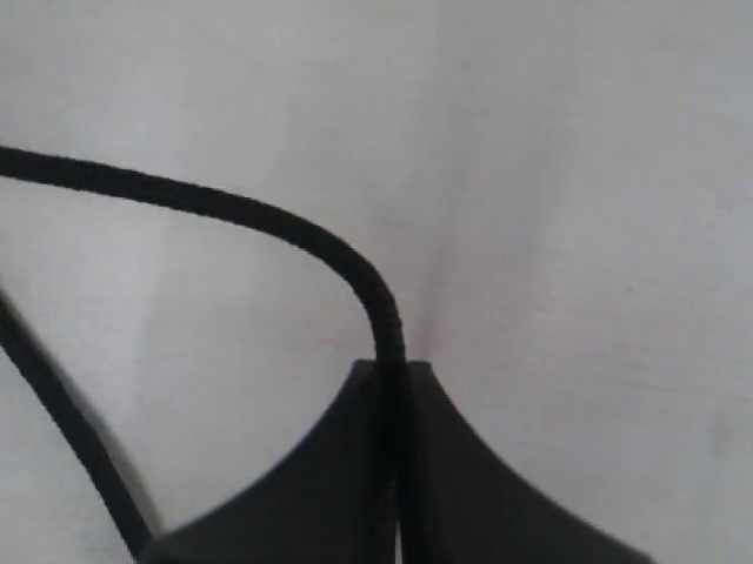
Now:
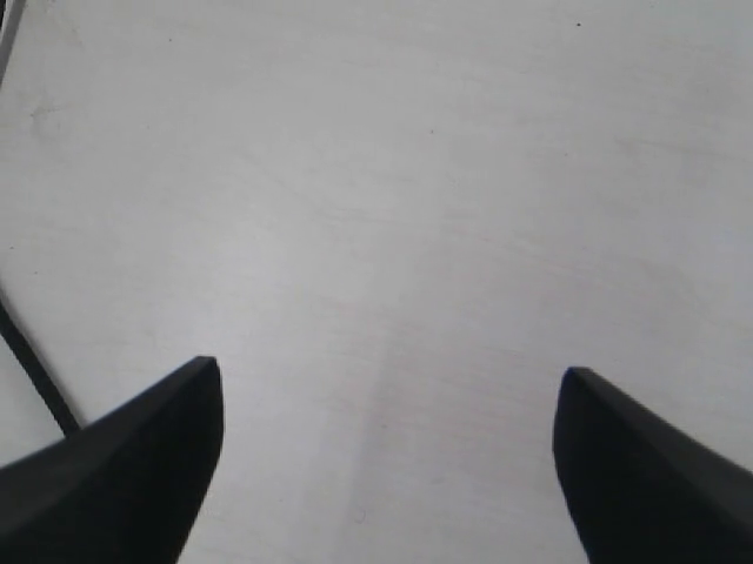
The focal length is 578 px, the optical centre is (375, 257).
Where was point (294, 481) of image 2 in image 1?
hidden
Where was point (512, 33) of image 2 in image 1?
out of view
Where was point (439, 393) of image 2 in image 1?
[482, 320]
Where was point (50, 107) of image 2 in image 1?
out of view
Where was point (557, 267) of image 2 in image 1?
[632, 134]
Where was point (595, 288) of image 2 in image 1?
[680, 160]
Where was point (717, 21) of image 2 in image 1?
out of view
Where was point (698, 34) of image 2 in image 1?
out of view
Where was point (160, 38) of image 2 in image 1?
out of view
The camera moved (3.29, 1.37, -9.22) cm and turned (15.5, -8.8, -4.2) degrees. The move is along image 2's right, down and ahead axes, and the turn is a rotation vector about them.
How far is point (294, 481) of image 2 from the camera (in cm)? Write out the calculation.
In image 1: hidden, so can't triangulate
Estimated depth ≈ 26.2 cm
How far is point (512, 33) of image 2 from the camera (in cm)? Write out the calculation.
In image 1: out of view, so can't triangulate
Estimated depth ≈ 30.6 cm
